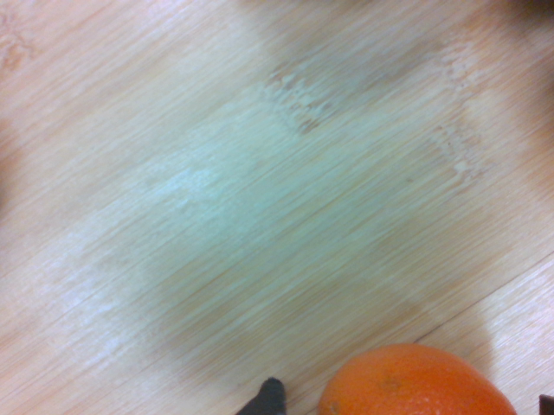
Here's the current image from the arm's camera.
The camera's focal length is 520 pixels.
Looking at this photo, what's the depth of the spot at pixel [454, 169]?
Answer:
16.5 centimeters
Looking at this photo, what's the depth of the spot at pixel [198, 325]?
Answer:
16.3 centimeters
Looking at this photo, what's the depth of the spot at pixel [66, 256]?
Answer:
16.0 centimeters
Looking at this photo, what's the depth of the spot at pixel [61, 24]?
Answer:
15.7 centimeters
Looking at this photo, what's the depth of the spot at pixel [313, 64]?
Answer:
16.2 centimeters
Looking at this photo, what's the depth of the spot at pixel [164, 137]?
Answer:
16.0 centimeters
